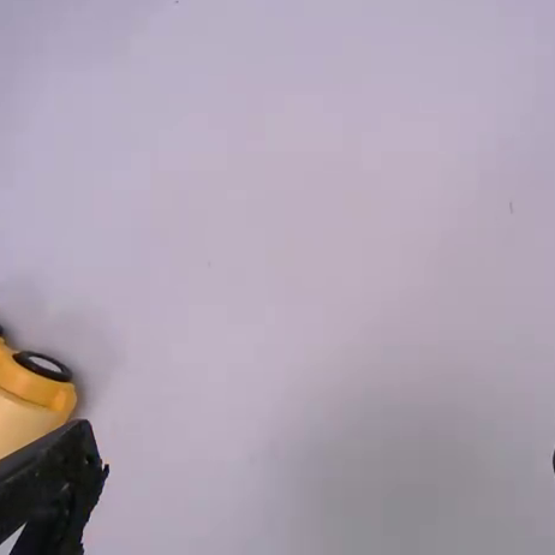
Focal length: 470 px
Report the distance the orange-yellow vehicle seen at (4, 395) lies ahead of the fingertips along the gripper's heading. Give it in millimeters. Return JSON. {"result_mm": 90}
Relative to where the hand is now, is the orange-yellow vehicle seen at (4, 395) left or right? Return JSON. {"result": "left"}
